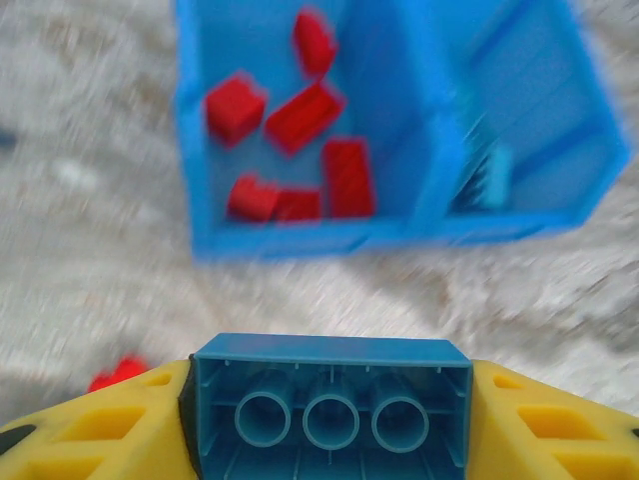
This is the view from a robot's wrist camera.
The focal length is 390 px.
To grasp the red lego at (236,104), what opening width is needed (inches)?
1.9

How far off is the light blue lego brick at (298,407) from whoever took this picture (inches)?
3.5

